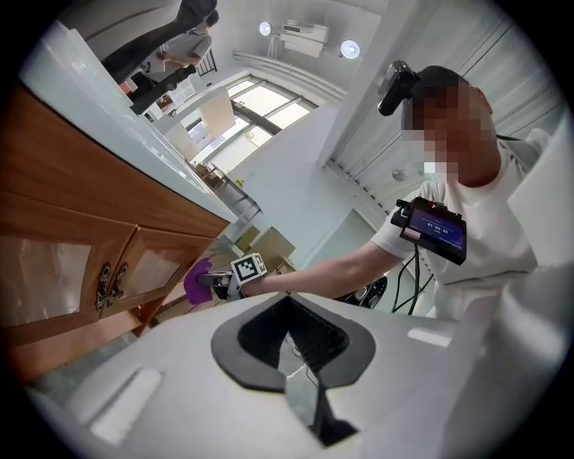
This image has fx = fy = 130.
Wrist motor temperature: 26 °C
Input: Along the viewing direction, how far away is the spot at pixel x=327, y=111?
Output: It's 3.220m away.
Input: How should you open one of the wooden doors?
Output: Grip its metal handle and pull gently.
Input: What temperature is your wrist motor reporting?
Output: 26 °C
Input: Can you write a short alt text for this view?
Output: Fisheye view of a person in a white T-shirt wearing a head-mounted camera and reaching toward wooden cabinet doors in a bright room.
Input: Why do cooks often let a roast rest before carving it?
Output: So it keeps more of its juices.
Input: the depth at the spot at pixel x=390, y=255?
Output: 0.305m, roughly.
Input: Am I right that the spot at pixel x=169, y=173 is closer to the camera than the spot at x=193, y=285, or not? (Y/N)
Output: Y
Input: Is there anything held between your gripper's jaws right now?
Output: No, the black jaws are open and don't appear to be holding anything.
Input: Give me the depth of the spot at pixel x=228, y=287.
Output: Approximately 0.334m.
